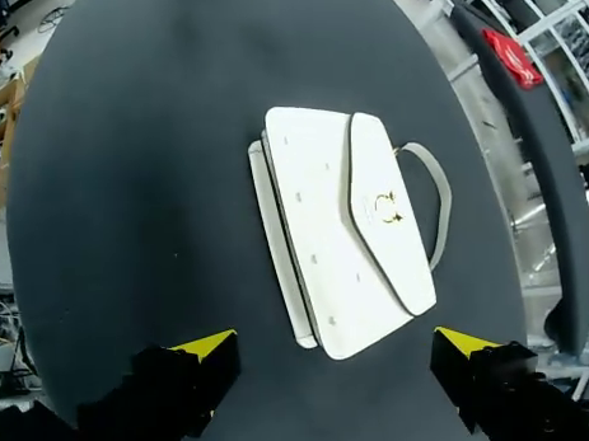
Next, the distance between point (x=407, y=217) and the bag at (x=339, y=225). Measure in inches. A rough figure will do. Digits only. 3
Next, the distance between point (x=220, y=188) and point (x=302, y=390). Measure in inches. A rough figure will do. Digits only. 8
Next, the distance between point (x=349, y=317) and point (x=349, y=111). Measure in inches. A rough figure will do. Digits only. 10
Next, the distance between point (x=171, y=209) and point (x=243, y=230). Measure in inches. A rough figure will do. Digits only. 3
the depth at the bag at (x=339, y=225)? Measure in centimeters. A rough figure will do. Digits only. 20
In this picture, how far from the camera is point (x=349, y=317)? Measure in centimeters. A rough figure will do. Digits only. 18
